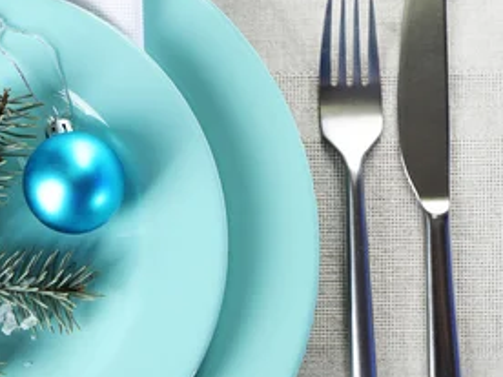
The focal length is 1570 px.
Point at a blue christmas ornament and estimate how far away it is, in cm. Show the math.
Location: (73, 181)
Edge pixels: (62, 121), (82, 234)
Size in pixels = √((82 - 62)² + (234 - 121)²) = 115 px
True size ≈ 4.1 cm
Distance = focal length · true size / size in pixels = 1570 · 4.1 / 115 = 56.0 cm
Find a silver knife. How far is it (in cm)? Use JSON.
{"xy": [436, 203], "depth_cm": 64.1}
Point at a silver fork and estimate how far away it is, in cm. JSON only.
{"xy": [352, 148], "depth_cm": 64.0}
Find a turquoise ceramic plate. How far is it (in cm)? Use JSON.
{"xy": [257, 250], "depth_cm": 60.9}
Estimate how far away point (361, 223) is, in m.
0.634
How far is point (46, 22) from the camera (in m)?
0.596
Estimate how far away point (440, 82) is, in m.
0.647
